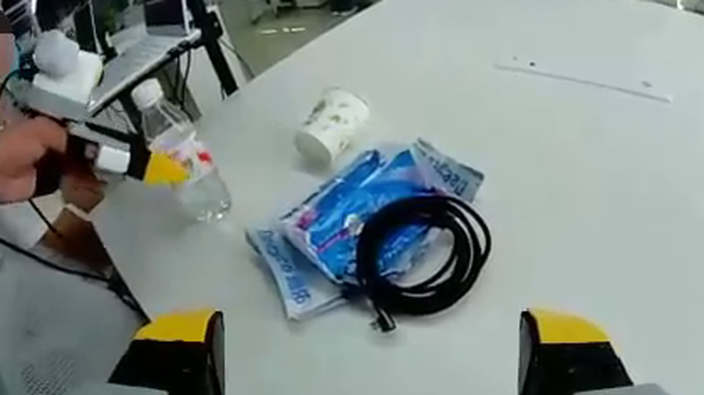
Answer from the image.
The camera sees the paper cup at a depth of 410 mm.
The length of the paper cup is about 97 mm.
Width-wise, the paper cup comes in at 58 mm.
